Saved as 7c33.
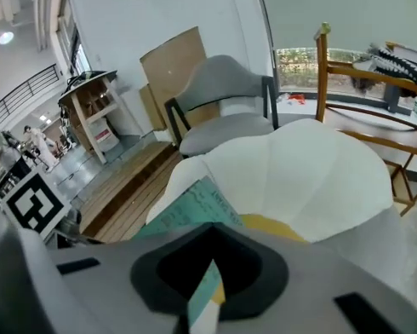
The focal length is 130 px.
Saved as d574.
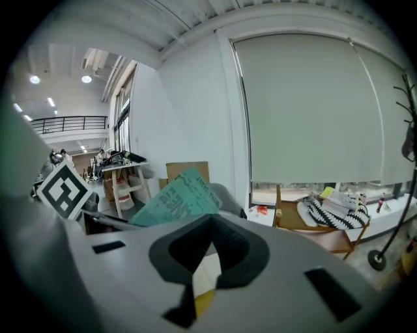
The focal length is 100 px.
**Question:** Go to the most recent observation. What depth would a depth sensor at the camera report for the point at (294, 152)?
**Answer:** 753 millimeters

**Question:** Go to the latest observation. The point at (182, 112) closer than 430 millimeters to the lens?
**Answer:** no

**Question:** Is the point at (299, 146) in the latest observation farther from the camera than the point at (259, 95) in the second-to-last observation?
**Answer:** yes

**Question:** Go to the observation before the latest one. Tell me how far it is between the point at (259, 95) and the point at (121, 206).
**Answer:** 1220 millimeters

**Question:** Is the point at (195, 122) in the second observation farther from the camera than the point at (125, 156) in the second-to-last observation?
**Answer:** no

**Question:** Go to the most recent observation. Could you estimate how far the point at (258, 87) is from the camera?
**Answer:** 788 millimeters

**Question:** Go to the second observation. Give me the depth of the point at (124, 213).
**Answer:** 1173 millimeters

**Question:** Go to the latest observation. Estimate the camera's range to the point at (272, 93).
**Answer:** 739 millimeters

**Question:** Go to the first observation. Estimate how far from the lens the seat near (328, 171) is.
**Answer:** 299 millimeters

